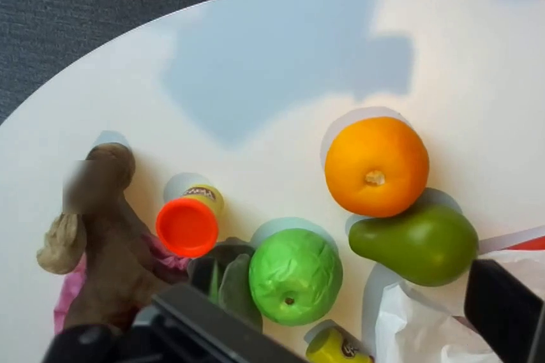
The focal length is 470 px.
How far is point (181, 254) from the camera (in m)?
0.387
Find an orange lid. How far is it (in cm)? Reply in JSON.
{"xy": [188, 226], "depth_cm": 38.4}
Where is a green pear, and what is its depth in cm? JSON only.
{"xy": [423, 245], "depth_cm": 35.0}
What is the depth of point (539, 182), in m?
0.369
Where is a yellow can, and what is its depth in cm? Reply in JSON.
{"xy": [337, 353], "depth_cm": 43.1}
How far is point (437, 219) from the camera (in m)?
0.351
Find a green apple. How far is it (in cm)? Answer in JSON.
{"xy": [295, 276], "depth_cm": 36.5}
